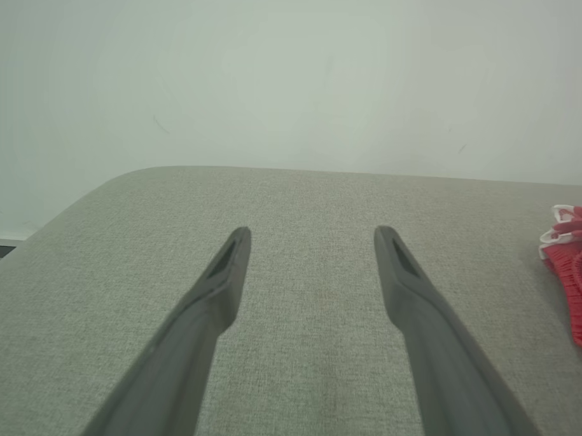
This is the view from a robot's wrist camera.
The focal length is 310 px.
**Which is further into the scene, point (350, 374) or point (516, 258)?**
Point (516, 258).

**Which is further into the scene, point (176, 16) or point (142, 234)?**
Point (176, 16).

**Which is further into the scene, point (145, 295) or point (236, 27)?**
Point (236, 27).

**distance from camera to point (344, 346)? I need it in cm.**
Approx. 19.7cm.

**For the log: distance between point (344, 346) and point (516, 258)? I need it in cm.**
Approx. 18.5cm.

**Distance from point (142, 234) to point (236, 27)? I need it in cm.**
Approx. 39.2cm.

